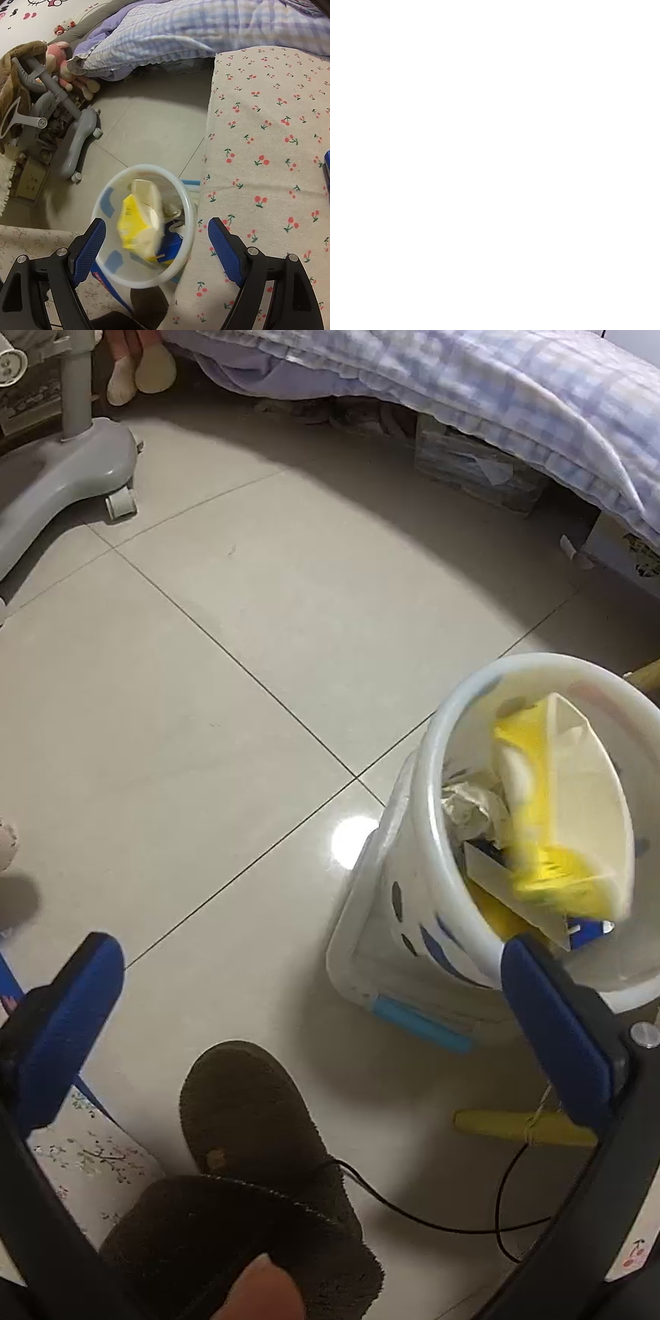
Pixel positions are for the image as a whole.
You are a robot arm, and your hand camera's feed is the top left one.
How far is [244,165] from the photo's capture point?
0.16m

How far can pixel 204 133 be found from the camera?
23.06 inches

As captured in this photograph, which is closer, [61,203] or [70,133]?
[61,203]

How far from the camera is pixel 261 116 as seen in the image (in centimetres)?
16.7

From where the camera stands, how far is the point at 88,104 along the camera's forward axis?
1382mm

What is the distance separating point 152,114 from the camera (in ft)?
2.56

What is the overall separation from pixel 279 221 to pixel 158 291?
1.507 ft

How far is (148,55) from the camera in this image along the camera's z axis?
531 millimetres

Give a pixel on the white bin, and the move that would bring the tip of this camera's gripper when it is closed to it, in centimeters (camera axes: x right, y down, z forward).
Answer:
(106, 266), offset (-8.6, 11.0, 6.8)

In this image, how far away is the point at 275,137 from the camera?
147 mm

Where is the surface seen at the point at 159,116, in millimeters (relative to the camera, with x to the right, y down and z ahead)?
(-26, -238, 748)

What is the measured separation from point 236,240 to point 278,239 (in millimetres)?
75

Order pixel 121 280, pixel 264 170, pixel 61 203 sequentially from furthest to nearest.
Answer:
pixel 61 203, pixel 121 280, pixel 264 170

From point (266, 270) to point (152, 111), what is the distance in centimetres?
82.2

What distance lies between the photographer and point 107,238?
9.80 inches

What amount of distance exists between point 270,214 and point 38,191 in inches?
69.89

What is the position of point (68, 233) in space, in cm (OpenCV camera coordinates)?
(-35.8, 24.9, 46.2)
